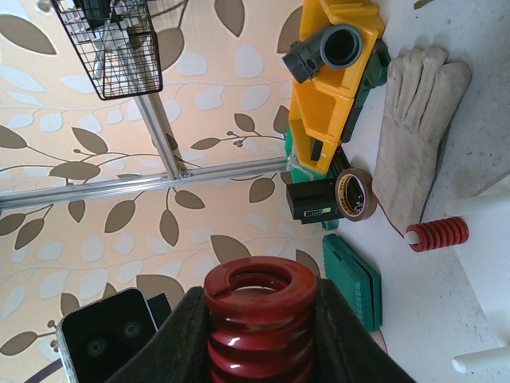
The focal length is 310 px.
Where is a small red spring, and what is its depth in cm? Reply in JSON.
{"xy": [438, 234], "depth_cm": 31.4}
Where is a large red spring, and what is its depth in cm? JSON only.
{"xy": [259, 297], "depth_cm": 7.8}
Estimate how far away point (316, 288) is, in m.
0.082
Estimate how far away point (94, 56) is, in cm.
50.2
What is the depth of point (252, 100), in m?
0.734
